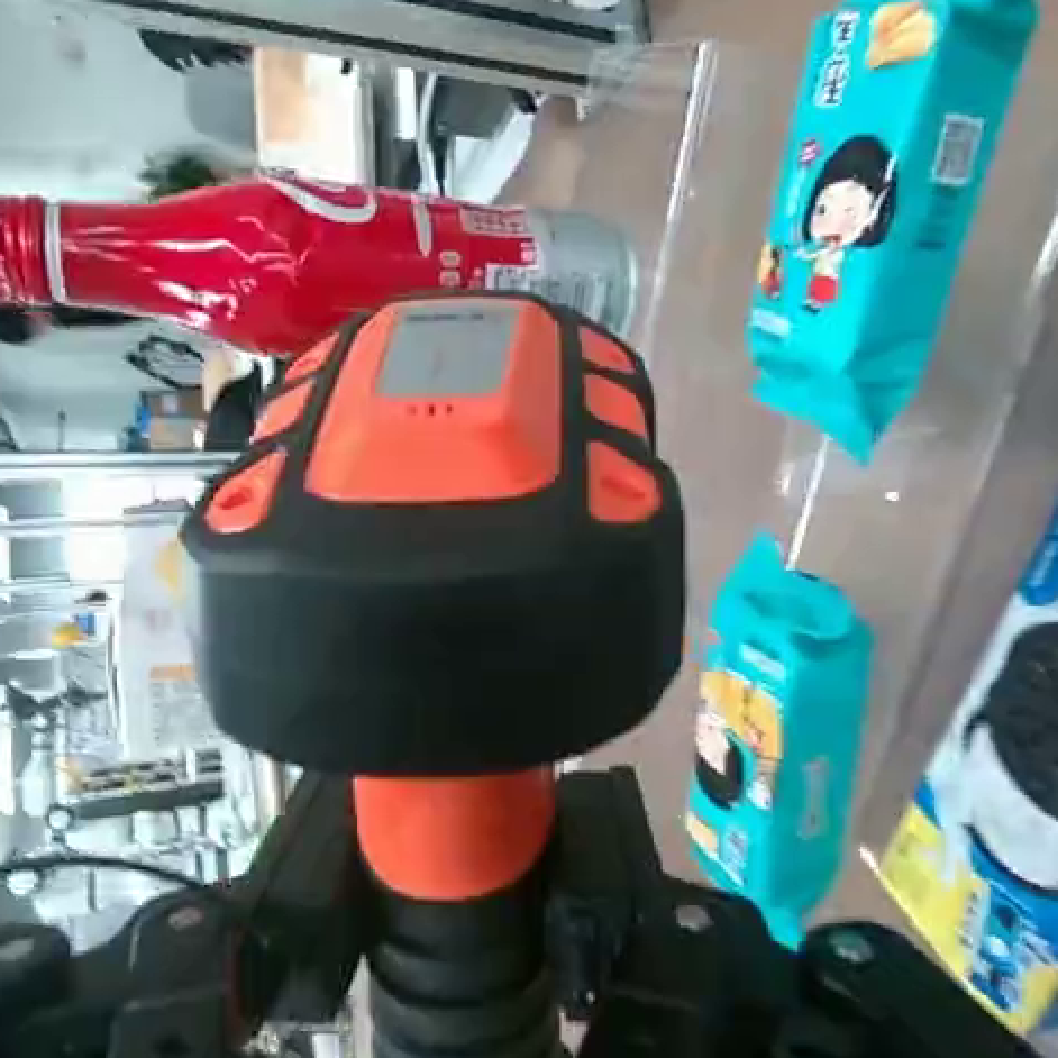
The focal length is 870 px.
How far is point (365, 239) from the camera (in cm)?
24.5
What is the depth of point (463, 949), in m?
0.113
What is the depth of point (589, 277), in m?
0.269
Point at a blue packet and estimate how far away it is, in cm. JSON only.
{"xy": [910, 77], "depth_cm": 20.5}
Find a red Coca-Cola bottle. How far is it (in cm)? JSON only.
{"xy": [266, 259], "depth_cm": 23.9}
